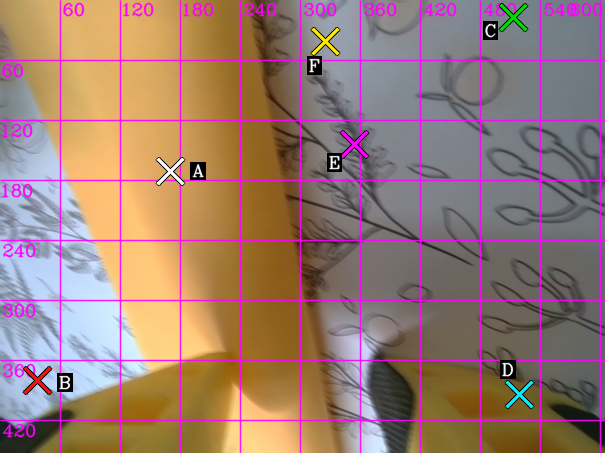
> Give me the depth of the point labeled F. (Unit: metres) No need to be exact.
0.06
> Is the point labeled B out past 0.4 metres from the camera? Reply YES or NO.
NO
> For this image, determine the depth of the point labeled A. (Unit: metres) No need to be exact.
0.08
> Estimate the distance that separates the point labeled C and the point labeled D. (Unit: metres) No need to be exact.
0.06
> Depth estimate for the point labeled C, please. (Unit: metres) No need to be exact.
0.05
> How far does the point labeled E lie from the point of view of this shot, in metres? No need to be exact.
0.07
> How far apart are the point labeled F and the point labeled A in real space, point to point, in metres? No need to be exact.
0.04
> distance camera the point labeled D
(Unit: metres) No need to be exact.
0.07
